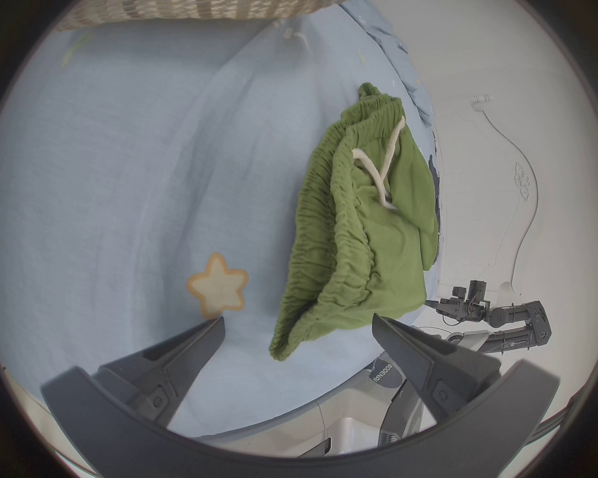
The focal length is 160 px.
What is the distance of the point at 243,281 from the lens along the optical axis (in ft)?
0.305

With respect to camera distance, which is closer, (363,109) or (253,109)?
(253,109)

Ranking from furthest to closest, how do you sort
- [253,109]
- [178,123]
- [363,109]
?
[363,109]
[253,109]
[178,123]

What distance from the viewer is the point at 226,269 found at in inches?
3.41

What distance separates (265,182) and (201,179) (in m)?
0.040

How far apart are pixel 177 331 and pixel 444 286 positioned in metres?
1.091

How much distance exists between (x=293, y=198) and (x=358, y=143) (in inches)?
2.81

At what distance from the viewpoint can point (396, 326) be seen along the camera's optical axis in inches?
2.81

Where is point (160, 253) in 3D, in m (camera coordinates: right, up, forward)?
(-0.068, -0.007, 0.064)

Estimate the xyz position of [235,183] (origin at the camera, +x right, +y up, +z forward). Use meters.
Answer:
(-0.037, 0.033, 0.088)

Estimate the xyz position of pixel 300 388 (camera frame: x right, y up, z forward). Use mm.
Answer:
(1, -147, 123)

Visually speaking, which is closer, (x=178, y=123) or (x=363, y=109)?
(x=178, y=123)

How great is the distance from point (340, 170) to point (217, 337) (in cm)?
12.1

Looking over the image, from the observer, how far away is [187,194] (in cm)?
7.1

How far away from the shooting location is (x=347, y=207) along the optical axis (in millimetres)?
88

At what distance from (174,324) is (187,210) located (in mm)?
61

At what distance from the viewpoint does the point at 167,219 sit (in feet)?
0.216

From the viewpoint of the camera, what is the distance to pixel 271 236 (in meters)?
0.104

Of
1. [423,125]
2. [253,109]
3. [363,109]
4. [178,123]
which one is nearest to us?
[178,123]

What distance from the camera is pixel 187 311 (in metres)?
0.072

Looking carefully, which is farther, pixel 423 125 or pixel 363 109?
pixel 423 125

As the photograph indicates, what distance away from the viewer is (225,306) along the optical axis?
0.283 feet
